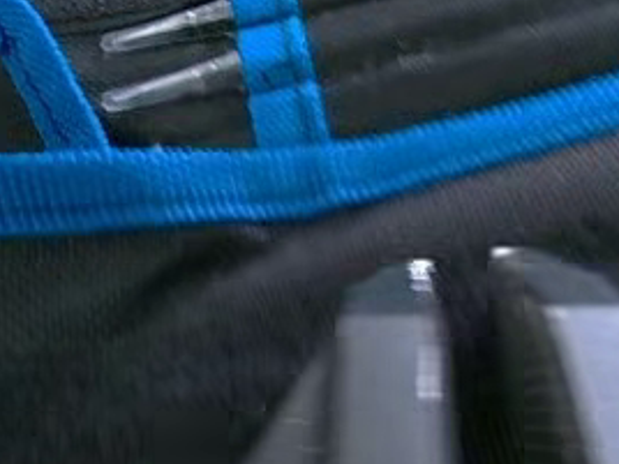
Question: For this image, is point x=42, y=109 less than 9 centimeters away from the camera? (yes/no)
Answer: No

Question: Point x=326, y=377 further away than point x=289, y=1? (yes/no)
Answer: No

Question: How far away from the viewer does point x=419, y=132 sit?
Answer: The camera is 11.9 centimeters from point x=419, y=132.

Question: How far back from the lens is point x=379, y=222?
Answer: It's about 10.9 centimeters away.

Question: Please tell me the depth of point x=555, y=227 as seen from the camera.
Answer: Roughly 10.2 centimeters.

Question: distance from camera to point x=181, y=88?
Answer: Approximately 14.2 centimeters.

